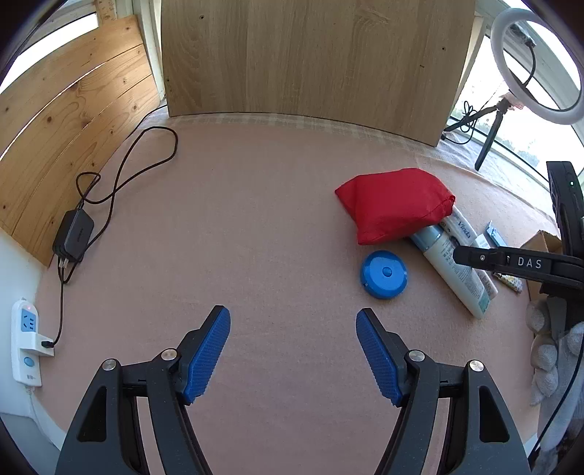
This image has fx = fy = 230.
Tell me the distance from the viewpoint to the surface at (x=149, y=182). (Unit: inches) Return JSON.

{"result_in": 10.4}

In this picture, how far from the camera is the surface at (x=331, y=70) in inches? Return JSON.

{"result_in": 11.0}

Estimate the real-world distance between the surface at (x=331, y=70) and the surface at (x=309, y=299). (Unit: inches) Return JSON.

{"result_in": 13.8}

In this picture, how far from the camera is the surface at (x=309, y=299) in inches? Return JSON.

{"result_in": 8.0}

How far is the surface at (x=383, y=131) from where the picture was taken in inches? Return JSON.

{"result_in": 14.0}

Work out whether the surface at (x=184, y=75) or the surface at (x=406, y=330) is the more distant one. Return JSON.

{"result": "surface at (x=184, y=75)"}

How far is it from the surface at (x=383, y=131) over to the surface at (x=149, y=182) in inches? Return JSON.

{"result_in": 15.9}

